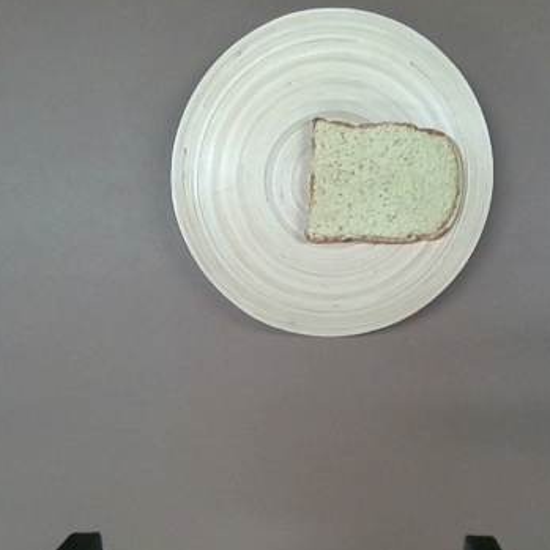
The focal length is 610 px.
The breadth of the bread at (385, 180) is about 14.0 cm.
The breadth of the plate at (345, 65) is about 30.3 cm.
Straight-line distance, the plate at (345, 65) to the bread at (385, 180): 11.6 cm.
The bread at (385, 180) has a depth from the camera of 57.7 cm.
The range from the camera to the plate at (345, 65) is 57.7 cm.
